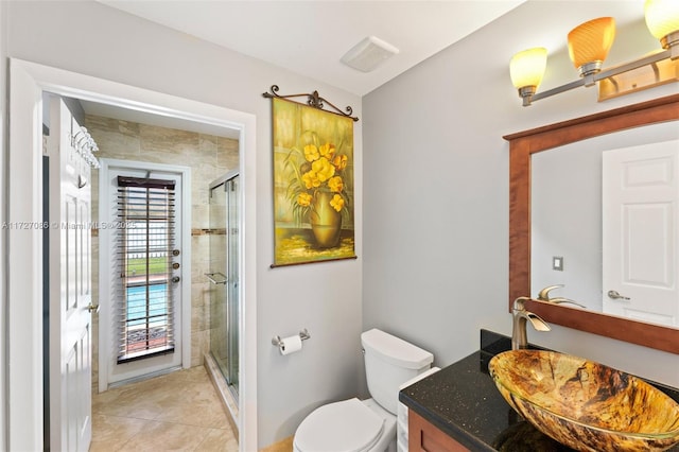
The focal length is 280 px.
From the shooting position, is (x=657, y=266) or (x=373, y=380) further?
(x=373, y=380)

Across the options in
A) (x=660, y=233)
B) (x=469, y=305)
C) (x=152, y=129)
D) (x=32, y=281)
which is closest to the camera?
(x=660, y=233)

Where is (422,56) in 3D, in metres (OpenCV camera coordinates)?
(0.47, -0.96, 1.60)

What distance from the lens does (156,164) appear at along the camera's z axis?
2551mm

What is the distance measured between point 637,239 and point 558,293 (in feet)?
1.03

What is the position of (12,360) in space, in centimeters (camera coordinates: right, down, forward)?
(-120, 49, 104)

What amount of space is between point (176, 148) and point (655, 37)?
3.09 m

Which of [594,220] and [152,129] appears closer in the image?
[594,220]

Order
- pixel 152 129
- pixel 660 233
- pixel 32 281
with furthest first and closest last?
pixel 152 129
pixel 32 281
pixel 660 233

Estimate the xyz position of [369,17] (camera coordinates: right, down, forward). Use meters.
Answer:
(0.14, -0.96, 1.31)

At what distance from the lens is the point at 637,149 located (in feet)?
3.14

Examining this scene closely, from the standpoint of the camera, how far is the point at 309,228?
1854mm

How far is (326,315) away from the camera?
1.94m

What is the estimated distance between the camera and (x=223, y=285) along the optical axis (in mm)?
2492

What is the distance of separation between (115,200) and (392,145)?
93.5 inches

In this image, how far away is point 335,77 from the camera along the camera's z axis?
6.02 feet

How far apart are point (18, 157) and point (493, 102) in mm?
1972

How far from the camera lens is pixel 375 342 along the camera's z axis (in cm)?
173

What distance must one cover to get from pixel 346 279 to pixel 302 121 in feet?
3.67

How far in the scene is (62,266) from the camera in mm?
1219

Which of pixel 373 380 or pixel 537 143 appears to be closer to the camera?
pixel 537 143

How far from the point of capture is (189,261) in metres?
2.76

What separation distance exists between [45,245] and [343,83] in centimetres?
182
